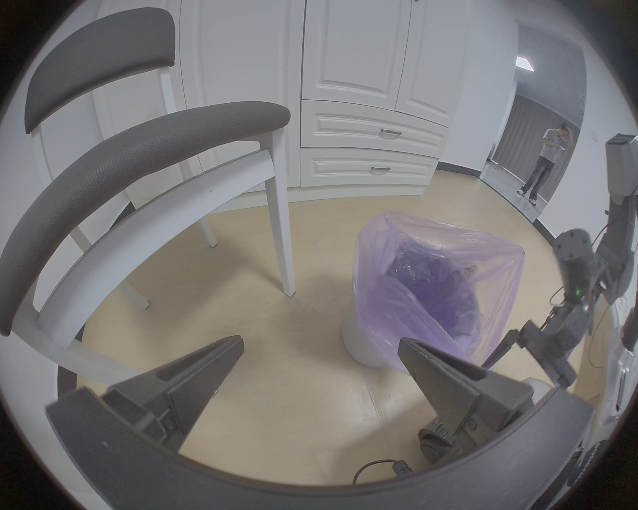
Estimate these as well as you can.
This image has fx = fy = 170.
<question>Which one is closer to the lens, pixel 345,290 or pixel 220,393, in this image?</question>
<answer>pixel 220,393</answer>
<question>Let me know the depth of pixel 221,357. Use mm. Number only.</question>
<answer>70</answer>
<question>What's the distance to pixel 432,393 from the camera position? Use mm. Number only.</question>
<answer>55</answer>
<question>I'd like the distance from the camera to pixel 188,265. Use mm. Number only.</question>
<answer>528</answer>
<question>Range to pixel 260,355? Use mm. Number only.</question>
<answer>370</answer>
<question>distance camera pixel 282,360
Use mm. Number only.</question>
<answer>367</answer>
